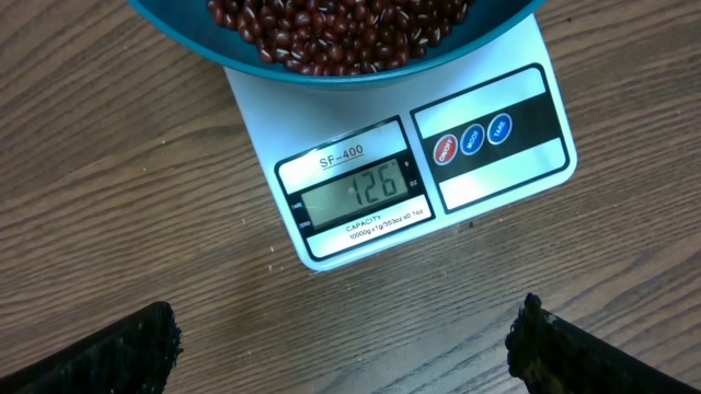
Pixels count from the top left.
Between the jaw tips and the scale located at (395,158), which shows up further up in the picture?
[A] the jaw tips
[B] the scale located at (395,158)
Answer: B
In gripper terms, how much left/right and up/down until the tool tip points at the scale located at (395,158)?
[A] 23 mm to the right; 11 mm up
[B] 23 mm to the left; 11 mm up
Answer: A
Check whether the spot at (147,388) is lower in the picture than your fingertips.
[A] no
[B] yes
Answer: B
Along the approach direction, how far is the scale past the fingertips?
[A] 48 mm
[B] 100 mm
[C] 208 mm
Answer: B
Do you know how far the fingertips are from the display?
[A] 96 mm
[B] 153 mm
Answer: A
